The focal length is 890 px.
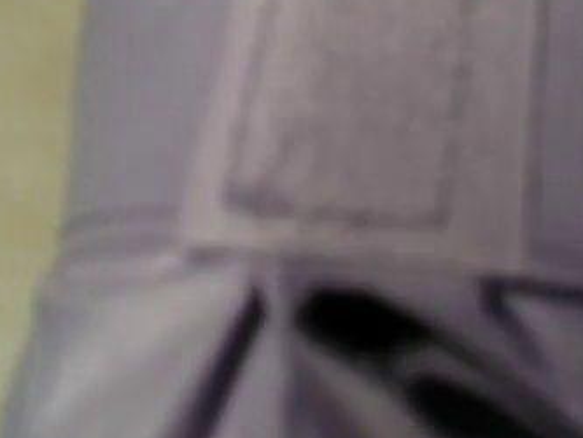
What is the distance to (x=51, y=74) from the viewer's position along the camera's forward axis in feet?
0.75

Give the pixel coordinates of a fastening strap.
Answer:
[379,76]

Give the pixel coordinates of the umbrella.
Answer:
(396, 251)

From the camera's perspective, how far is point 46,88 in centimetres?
22.8

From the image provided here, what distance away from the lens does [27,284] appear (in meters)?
0.22

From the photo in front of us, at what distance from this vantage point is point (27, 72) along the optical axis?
228mm

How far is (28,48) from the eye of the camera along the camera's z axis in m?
0.23
